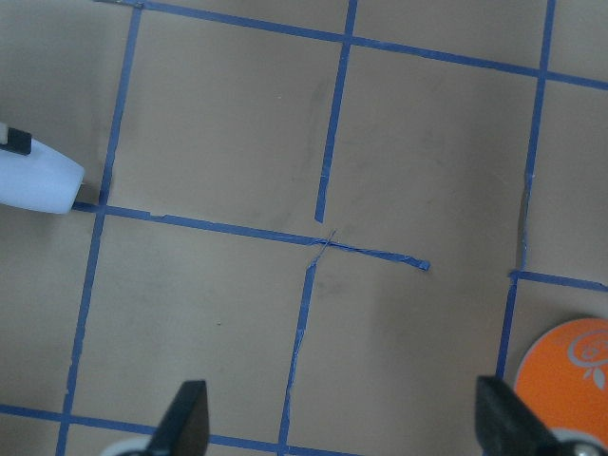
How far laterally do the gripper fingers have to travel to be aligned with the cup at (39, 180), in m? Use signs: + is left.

+0.278

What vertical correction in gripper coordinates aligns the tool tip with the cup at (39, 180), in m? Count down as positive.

-0.073

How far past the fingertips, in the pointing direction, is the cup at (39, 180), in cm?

28.7

